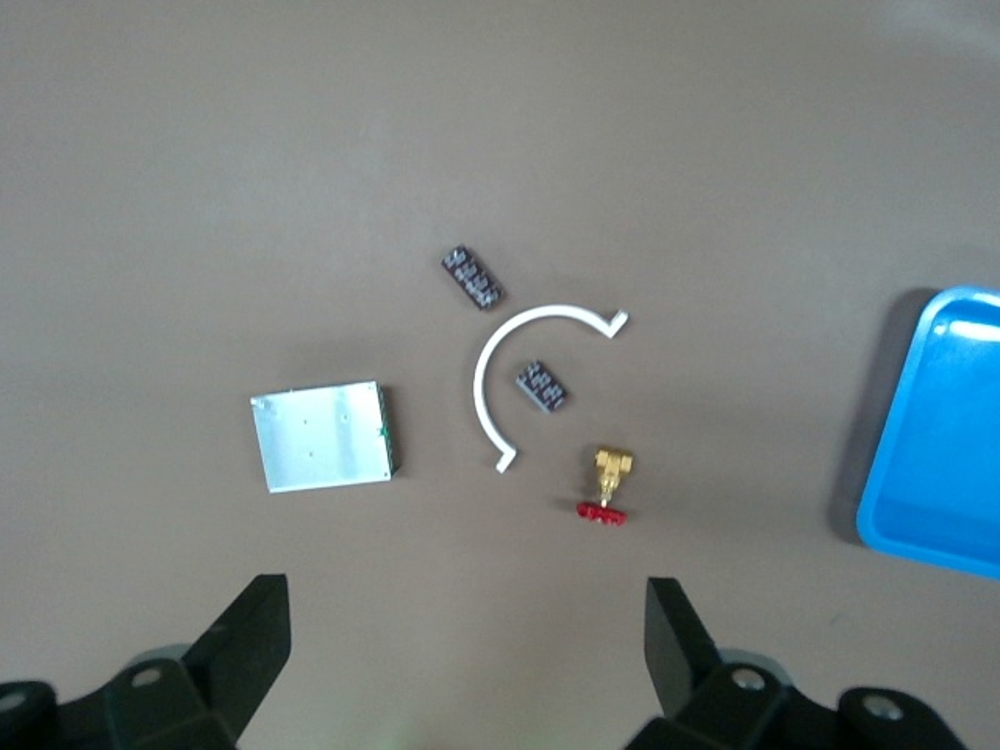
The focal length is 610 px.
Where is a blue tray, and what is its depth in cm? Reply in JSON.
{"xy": [928, 508], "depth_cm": 60.4}
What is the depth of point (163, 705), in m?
0.097
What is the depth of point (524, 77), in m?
0.579
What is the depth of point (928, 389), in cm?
58.9
